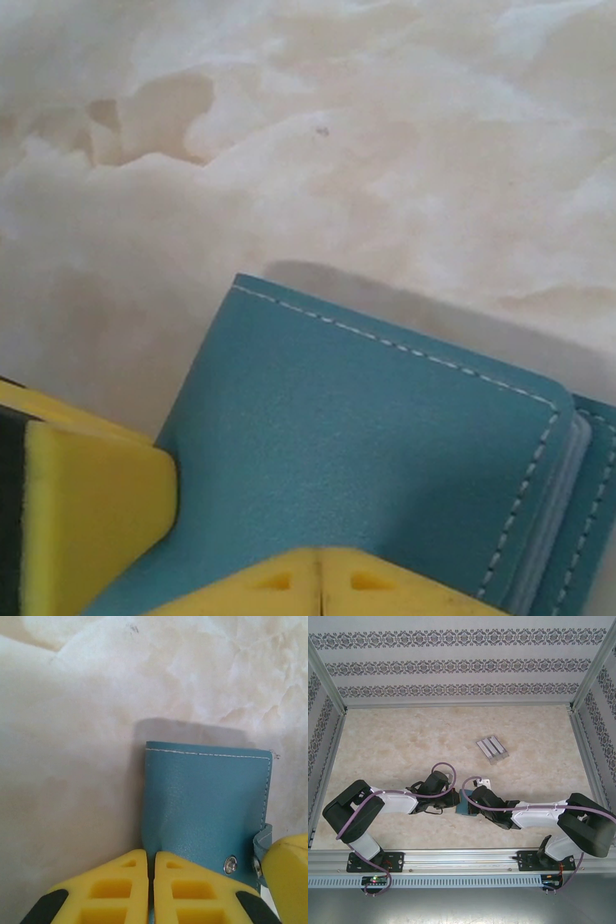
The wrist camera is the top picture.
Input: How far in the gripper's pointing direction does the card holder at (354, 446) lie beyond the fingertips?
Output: Still 2.4 cm.
